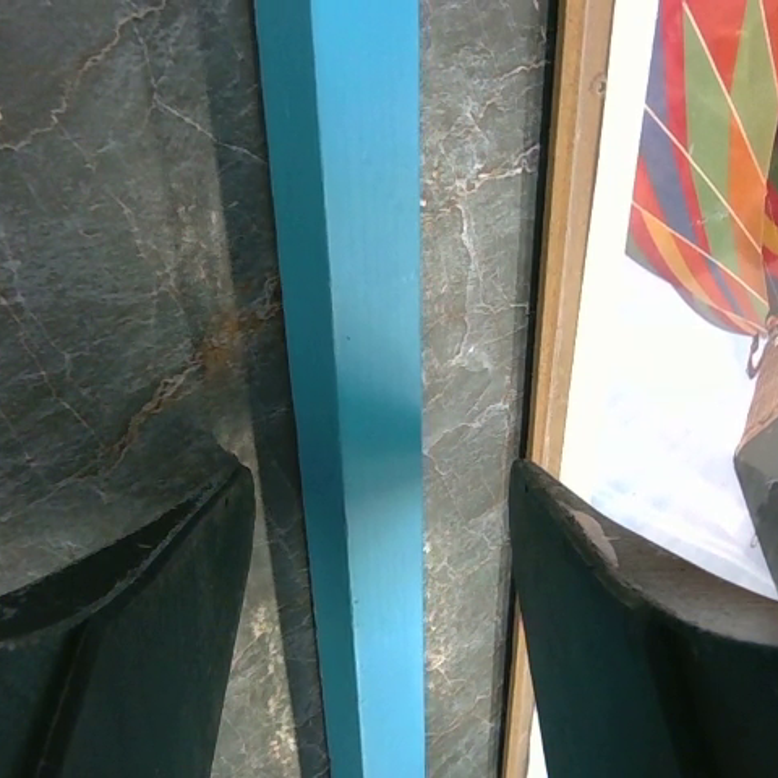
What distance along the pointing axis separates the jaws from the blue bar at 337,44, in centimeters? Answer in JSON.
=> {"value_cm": 3.5}
